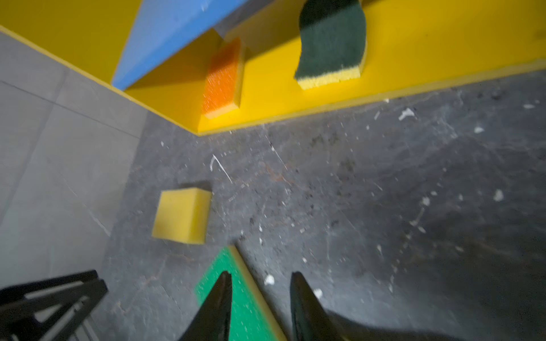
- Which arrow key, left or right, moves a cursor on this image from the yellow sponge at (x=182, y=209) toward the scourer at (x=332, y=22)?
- Right.
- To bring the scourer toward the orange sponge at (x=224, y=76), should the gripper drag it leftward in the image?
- Yes.
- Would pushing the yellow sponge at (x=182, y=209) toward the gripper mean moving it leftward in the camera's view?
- No.
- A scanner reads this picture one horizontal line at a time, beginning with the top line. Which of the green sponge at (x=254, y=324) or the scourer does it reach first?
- The scourer.
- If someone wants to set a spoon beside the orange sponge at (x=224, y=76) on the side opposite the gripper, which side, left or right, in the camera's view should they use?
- Left.
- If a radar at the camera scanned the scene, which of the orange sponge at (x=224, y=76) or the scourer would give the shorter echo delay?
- The scourer.
